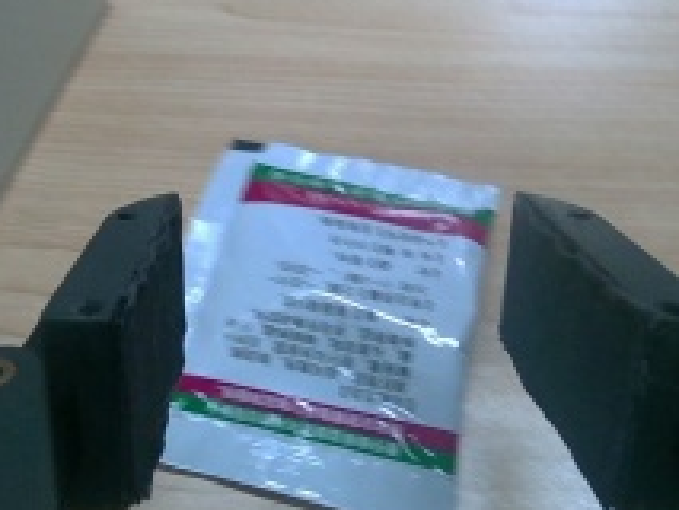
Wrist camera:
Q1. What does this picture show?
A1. A shiny, pale sachet with pink and green stripes lies on a light wood-grain surface between two dark gripper fingers.

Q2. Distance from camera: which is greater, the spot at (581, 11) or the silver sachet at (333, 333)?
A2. The spot at (581, 11)

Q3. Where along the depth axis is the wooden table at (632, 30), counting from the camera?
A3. 19.4 cm

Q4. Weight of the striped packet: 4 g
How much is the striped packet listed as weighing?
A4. 4 g

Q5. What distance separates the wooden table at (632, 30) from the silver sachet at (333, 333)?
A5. 12.4 cm

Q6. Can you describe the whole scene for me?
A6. Two dark gripper fingers reach in from the left and right, with a shiny flat packet lying between them on a light wood-grain surface. The packet is whitish-silver with pink and green bands near two opposite edges and blurry lines of dark print in the middle. Part of a plain grey object or surface shows in the upper left corner.

